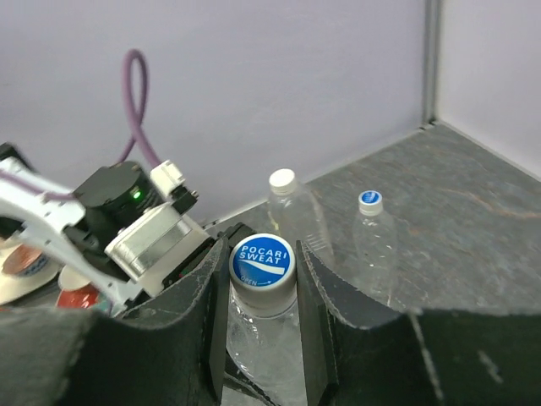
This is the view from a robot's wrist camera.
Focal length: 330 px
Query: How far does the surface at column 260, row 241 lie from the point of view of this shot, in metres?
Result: 0.138 m
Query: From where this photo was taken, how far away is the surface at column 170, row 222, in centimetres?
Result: 19.9 cm
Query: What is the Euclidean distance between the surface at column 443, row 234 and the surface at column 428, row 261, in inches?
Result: 2.7 in
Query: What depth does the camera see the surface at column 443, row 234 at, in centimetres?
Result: 61.6 cm
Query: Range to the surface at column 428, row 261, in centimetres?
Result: 58.6 cm
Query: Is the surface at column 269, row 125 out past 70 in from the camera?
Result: no
